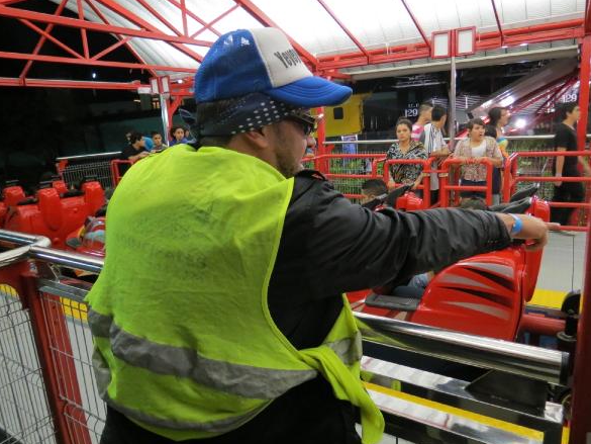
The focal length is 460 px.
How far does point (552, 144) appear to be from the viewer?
742 centimetres

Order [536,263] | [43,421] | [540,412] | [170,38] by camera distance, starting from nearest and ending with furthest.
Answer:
[540,412] < [43,421] < [536,263] < [170,38]

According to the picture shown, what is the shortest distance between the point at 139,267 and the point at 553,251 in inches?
220

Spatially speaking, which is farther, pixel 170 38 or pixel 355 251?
pixel 170 38

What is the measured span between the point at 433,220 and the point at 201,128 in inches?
21.3

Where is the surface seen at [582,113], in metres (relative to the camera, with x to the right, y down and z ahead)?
(4.52, -1.70, 7.23)

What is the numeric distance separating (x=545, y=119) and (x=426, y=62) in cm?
401

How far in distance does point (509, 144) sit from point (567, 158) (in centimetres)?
194

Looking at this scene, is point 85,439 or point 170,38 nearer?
point 85,439

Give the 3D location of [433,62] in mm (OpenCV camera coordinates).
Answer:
(3376, -3893, 11213)

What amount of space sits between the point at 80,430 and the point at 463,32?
6206 mm

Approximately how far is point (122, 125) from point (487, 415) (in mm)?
18800

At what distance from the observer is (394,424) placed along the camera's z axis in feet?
3.83

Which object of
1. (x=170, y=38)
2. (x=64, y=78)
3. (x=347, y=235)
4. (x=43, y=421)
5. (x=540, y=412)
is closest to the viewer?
(x=347, y=235)

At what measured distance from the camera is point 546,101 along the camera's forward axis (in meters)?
13.3

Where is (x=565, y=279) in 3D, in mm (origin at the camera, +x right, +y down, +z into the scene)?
(2672, 571, 4543)

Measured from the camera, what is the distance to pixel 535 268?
9.42 ft

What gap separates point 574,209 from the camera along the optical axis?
20.7ft

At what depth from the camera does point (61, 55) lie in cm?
1589

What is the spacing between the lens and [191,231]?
828 mm

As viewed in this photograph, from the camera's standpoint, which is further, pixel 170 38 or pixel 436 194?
pixel 170 38

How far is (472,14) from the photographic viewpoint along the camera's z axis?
369 inches

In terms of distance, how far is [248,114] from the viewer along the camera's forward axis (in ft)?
3.09
